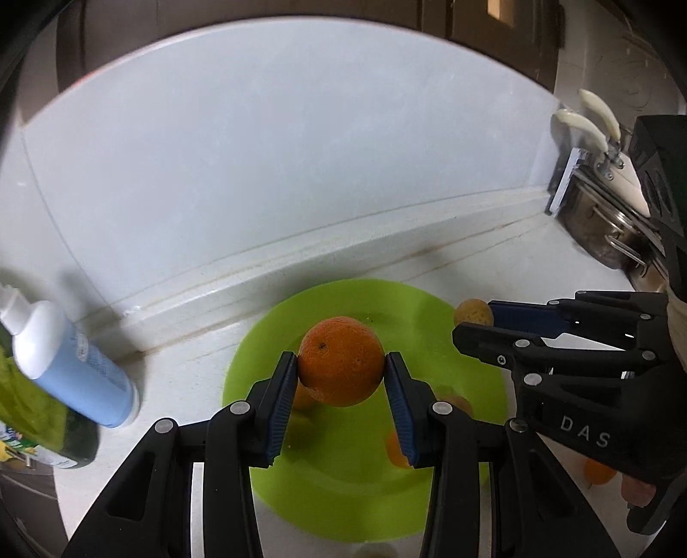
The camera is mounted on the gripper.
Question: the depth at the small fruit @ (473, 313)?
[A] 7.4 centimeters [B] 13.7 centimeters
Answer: B

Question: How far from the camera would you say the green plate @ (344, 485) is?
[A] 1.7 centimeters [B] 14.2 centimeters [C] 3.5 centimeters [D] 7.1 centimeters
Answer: B

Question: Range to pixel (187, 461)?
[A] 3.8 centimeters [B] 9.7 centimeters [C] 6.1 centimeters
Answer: C

